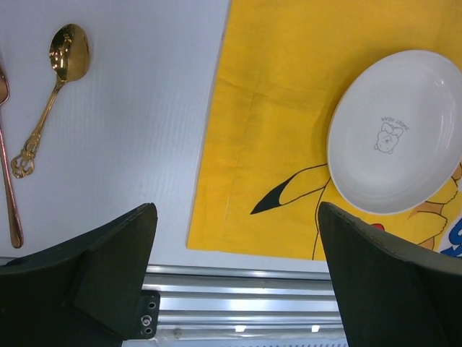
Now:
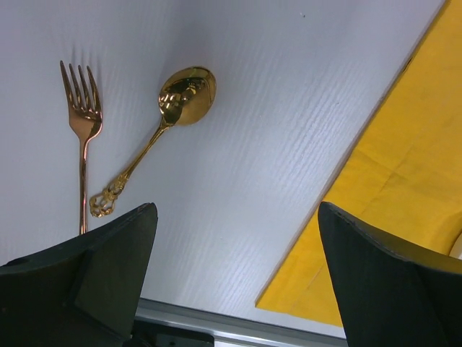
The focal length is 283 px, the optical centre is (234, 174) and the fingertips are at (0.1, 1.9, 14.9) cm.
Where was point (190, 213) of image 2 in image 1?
[103, 160]
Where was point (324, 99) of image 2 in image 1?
[180, 43]
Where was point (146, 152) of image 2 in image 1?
[50, 109]
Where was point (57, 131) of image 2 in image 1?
out of view
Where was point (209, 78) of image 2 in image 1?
[81, 32]
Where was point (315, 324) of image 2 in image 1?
[247, 258]
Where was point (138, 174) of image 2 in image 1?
[48, 130]
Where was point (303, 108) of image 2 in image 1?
[166, 52]
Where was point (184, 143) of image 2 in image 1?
[80, 96]
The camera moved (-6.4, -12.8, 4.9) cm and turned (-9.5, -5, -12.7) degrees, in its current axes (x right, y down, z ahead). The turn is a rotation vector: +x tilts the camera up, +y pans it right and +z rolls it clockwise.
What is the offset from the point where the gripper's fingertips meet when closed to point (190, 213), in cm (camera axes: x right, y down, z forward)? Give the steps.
Same point in image 1: (103, 160)
Lens distortion: small
Without the rotation = (103, 160) rotated by (9.5, 5, 12.7) degrees = (140, 88)
Disparity in y = 88 - 213 = -125 px
Pixels from centre = 88 - 174 = -86 px
Depth = (focal length * move down - pixels from centre * move ahead) / disparity = (283 * (-12.8) - (-86) * 4.9) / (-125) = (-3622.4 - (-421.4)) / (-125) = -3201 / (-125) = 25.6 cm
Right of the camera = (x - centre x) * depth / focal length = (190 - 234) * 25.6 / 283 = -4.0 cm
Down from the camera = (y - centre y) * depth / focal length = (213 - 174) * 25.6 / 283 = 3.5 cm
From the fingertips = (right, down, depth) - fingertips = (-4.0, 3.5, 25.6) - (0.1, 1.9, 14.9) = (-4.1, 1.6, 10.7) cm
Is that point where the fingertips would close? no
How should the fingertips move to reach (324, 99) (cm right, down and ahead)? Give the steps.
Same point in image 1: (180, 43)
Lens distortion: small
Without the rotation = (180, 43) rotated by (9.5, 5, 12.7) degrees = (239, -25)
Disparity in y = -25 - 99 = -124 px
Pixels from centre = -25 - 174 = -199 px
Depth = (focal length * move down - pixels from centre * move ahead) / disparity = (283 * (-12.8) - (-199) * 4.9) / (-124) = (-3622.4 - (-975.1)) / (-124) = -2647.3 / (-124) = 21.3 cm
Right of the camera = (x - centre x) * depth / focal length = (324 - 234) * 21.3 / 283 = 6.8 cm
Down from the camera = (y - centre y) * depth / focal length = (99 - 174) * 21.3 / 283 = -5.6 cm
From the fingertips = (right, down, depth) - fingertips = (6.8, -5.6, 21.3) - (0.1, 1.9, 14.9) = (6.7, -7.5, 6.4) cm
Is that point where the fingertips would close? no
